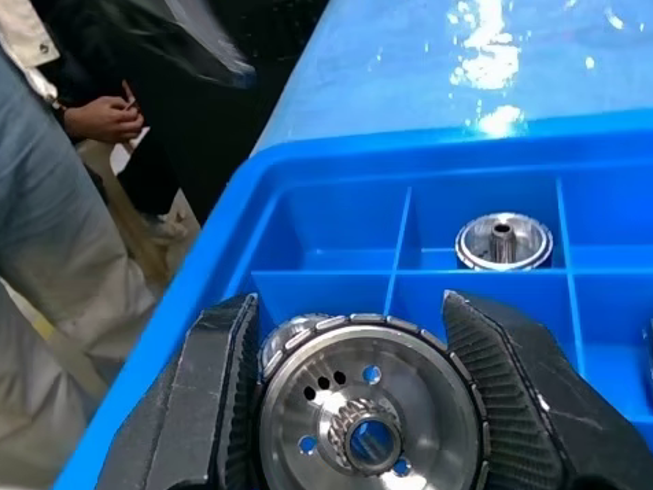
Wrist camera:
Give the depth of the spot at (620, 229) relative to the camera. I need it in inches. approx. 7.9 in
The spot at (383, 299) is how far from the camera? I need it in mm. approx. 187 mm
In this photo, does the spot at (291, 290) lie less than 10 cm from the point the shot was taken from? no
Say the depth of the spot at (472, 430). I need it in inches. approx. 3.0 in
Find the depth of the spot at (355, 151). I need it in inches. approx. 8.4 in
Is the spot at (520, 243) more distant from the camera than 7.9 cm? yes
